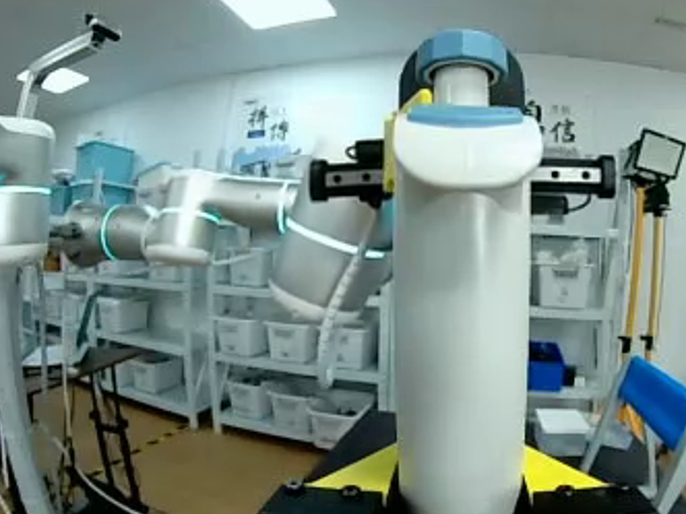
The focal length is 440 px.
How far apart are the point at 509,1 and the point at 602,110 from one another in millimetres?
982

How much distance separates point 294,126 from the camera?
122.02 inches

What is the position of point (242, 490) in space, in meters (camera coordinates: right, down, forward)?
(-0.572, 1.136, 1.947)

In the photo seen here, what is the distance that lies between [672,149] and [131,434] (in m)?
3.518

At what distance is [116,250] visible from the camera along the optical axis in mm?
858

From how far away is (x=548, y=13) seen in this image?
6.654ft

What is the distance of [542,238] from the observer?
2299 mm

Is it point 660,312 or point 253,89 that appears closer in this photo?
point 660,312

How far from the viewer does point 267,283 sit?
103.38 inches

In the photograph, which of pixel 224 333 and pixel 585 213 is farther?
pixel 224 333

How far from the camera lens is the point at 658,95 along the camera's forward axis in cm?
221.8

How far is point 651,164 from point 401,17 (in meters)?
1.692

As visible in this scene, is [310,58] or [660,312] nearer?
[660,312]

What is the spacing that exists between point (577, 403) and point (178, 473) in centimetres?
237.5

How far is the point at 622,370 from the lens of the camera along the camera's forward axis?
22.18 inches

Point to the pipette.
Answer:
(457, 327)

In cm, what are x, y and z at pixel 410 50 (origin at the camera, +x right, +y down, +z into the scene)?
(39.3, -145.2, 280.2)

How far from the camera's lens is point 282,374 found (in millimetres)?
2840
